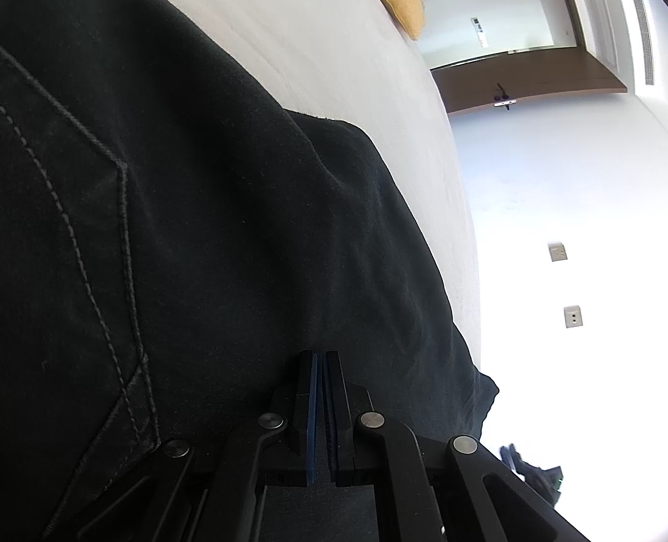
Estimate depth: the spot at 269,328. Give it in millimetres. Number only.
107
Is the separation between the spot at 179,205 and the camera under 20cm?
yep
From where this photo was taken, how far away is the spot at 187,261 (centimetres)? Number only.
8.6
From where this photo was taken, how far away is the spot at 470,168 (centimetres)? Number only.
206.5
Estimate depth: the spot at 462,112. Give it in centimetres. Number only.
238.6
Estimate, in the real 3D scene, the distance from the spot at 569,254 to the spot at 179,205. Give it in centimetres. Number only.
210.8
